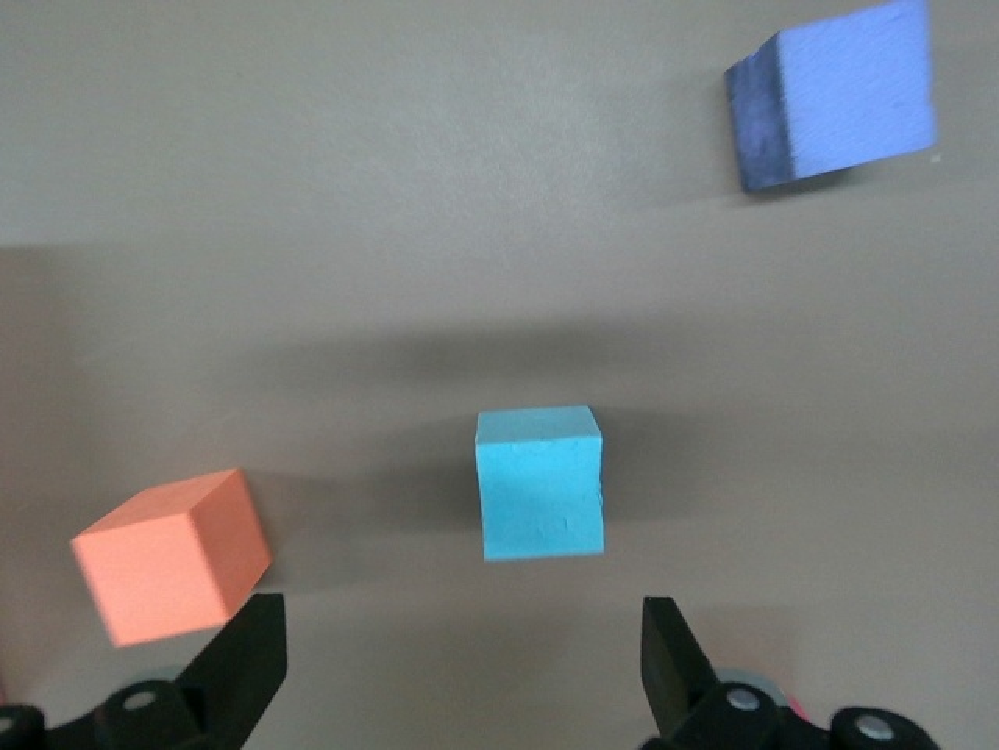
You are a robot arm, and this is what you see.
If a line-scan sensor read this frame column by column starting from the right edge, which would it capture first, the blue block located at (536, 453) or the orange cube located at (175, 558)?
The blue block

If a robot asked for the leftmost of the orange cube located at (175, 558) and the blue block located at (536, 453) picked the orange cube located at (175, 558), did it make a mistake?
No

